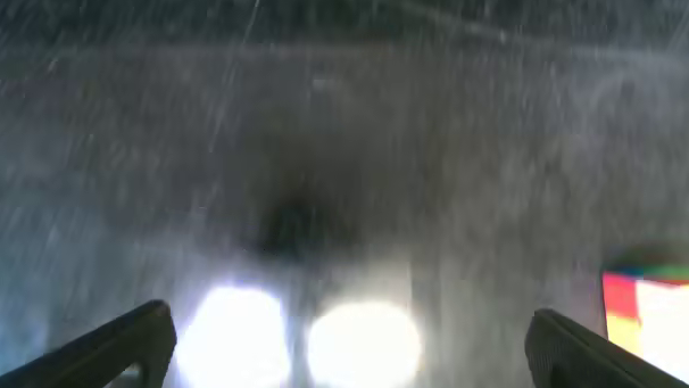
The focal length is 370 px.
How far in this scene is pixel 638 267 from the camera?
9.36 inches

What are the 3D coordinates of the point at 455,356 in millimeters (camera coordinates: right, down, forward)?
(68, 100, 224)

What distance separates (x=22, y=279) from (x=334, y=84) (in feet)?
0.655

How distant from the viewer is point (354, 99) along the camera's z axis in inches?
8.65

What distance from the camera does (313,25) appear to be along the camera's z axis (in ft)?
0.715

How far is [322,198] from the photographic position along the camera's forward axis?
8.51 inches

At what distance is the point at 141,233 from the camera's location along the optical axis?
206mm

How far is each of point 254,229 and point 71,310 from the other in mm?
106

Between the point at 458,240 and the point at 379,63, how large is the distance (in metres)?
0.117

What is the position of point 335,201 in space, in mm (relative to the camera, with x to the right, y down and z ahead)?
(-5, 5, 217)

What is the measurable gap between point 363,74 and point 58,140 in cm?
17.2

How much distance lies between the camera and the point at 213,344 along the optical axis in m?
0.209

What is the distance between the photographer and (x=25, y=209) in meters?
0.200

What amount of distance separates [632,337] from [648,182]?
0.101 m

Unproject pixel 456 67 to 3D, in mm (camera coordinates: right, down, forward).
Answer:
(69, -78, 228)

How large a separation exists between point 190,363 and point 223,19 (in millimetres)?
195

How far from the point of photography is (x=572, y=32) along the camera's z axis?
238mm

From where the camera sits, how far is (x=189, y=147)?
209 mm
